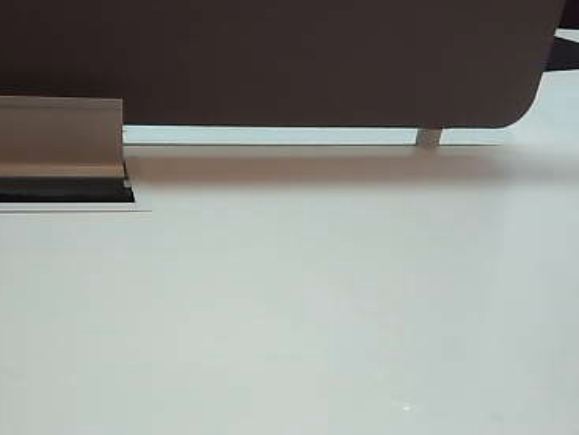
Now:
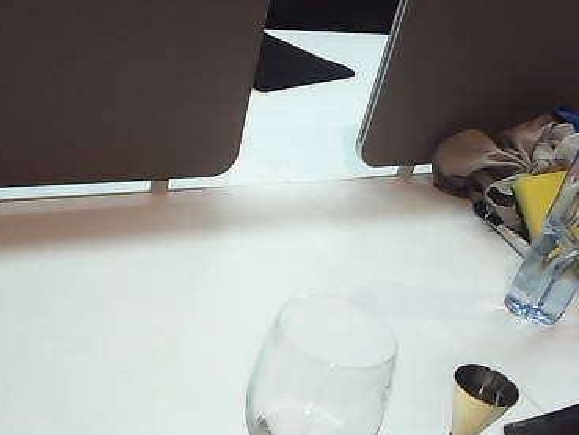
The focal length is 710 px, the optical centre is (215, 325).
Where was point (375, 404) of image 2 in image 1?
out of view
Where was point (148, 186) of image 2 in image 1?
[414, 138]
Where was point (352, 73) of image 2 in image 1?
out of view
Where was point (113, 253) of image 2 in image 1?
[380, 196]
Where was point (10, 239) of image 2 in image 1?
[255, 176]
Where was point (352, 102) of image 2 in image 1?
out of view
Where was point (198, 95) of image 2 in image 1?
[495, 13]
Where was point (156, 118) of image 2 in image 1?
[439, 43]
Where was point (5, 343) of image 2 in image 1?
[254, 269]
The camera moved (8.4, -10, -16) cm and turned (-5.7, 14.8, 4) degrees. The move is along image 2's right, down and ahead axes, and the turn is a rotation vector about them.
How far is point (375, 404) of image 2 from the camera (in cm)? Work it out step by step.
In image 1: out of view, so can't triangulate
Depth ≈ 37.2 cm
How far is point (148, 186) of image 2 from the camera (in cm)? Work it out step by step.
In image 1: (414, 138)
Lens distortion: small
Corrected for the turn = (414, 138) rotated by (5.7, -14.8, -4) degrees = (213, 61)
Parallax in y = 61 − 186 = -125 px
Pixels from centre = 61 − 325 = -264 px
Depth = (focal length × move down − pixels from centre × move ahead) / parallax = (710 × (-10) − (-264) × (-16)) / (-125) = (-7100 − 4224) / (-125) = -11324 / (-125) = 90.6 cm
